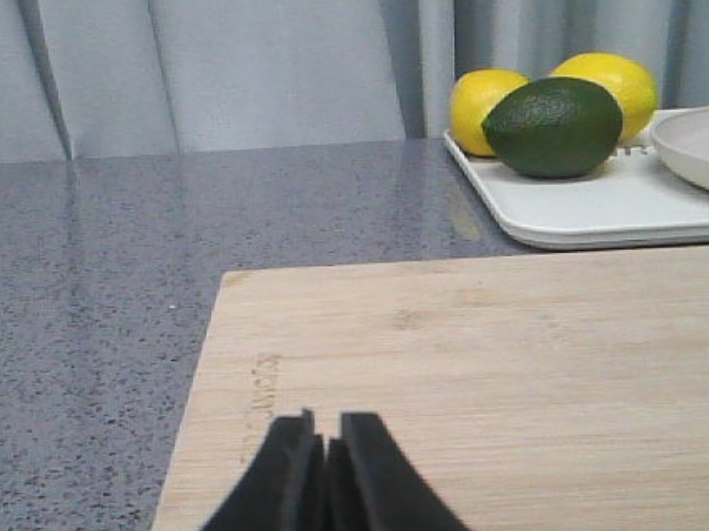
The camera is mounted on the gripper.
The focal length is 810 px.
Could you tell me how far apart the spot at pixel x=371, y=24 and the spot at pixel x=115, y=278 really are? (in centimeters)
approx. 33.7 cm
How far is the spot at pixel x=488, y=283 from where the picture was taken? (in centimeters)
approx. 36.2 cm
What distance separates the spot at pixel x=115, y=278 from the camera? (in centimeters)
approx. 43.3 cm
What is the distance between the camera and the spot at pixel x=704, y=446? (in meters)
approx. 0.243 m
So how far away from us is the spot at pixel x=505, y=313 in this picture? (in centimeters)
approx. 33.3 cm
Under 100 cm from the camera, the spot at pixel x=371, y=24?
yep
